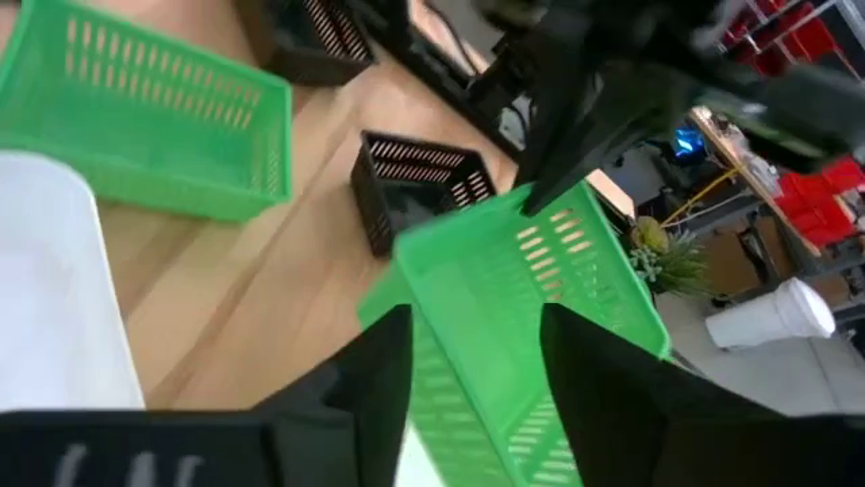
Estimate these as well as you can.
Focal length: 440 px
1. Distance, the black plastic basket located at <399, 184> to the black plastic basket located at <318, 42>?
177 mm
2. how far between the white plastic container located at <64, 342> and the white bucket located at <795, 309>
3328 mm
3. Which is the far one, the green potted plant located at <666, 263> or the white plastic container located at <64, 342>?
the green potted plant
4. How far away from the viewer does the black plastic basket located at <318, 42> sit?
461 mm
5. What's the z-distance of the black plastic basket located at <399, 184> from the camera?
440 mm
